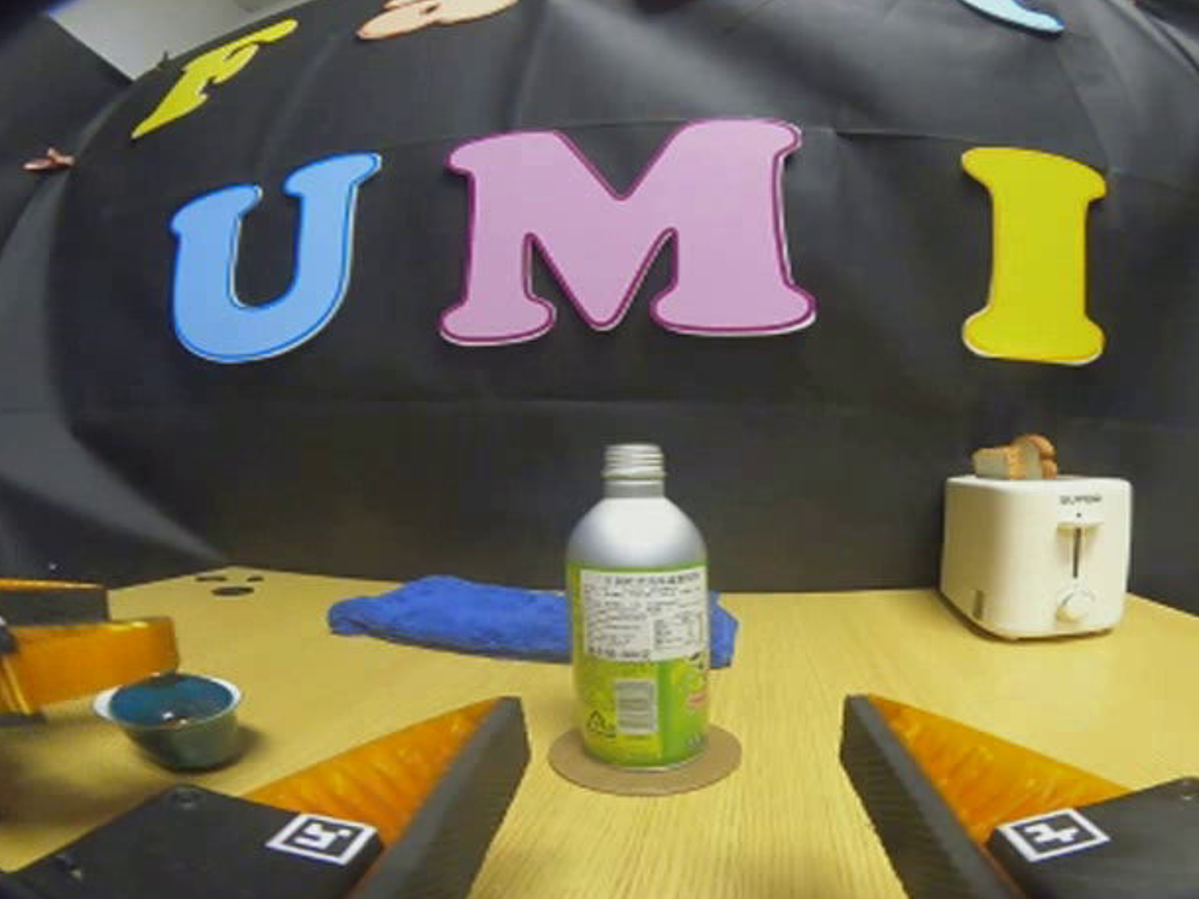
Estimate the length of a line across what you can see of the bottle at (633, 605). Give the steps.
Real span: about 6.3 cm
Opposite edges: (569, 605), (709, 605)
Span in pixels = 709 - 569 = 140 px
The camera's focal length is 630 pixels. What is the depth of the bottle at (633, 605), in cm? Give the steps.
Distance = focal length * real span / span in pixels = 630 * 6.3 / 140 = 28.4 cm
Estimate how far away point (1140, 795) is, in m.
0.07
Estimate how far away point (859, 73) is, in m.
0.53
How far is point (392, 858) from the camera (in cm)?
7.1
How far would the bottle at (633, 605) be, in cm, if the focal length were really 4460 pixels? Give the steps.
Distance = focal length * real span / span in pixels = 4460 * 6.3 / 140 = 200.7 cm
